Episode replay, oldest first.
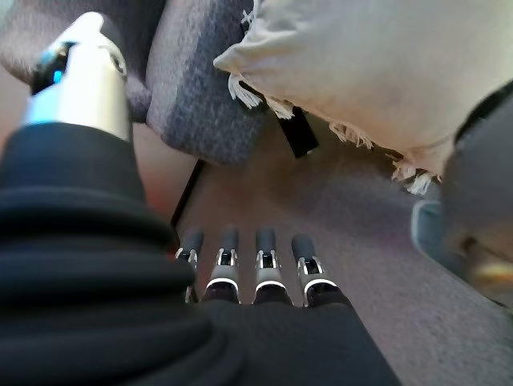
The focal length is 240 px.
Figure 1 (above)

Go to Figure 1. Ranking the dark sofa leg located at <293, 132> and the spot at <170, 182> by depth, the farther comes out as the spot at <170, 182>.
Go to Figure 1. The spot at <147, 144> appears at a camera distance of 109 cm.
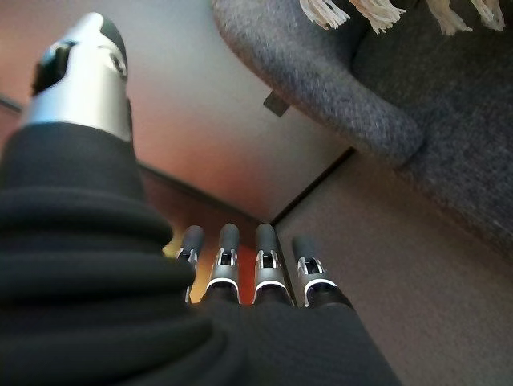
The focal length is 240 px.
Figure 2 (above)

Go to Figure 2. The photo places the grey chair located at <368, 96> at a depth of 38 cm.
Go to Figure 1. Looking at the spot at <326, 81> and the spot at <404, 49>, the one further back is the spot at <326, 81>.
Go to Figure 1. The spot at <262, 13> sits 29 cm from the camera.
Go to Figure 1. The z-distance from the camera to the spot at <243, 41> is 32 cm.
